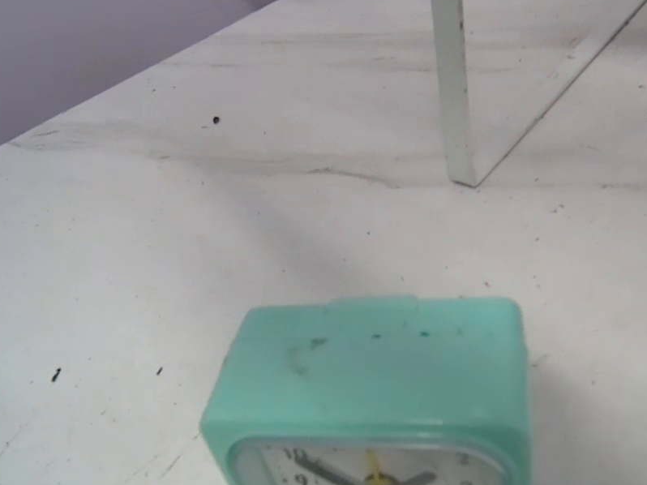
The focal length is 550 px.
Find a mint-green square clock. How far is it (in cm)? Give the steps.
Position in the image: (367, 424)
Edge pixels: (210, 450), (529, 450)
Size in the image = 529 - 210 = 319 px
Actual size ≈ 5.8 cm
Distance from the camera = focal length · actual size / size in the image = 550 · 5.8 / 319 = 10.0 cm
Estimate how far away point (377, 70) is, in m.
0.320
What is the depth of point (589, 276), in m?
0.185
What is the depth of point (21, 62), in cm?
42.4
